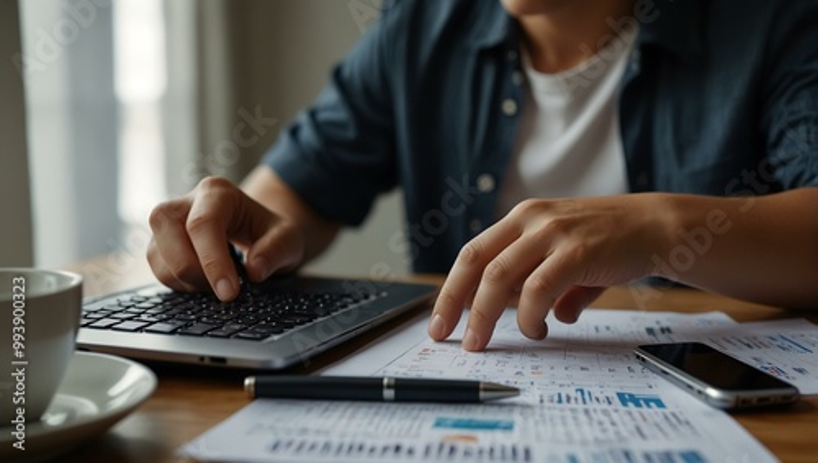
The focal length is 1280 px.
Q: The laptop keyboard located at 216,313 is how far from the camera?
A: 825 mm
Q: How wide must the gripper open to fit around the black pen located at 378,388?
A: 12 mm
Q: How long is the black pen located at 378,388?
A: 148 mm
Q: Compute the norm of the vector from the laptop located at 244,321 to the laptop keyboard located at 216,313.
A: 33 mm
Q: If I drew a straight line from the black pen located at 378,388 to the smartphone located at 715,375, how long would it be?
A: 193 mm
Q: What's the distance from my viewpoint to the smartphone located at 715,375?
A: 724 mm
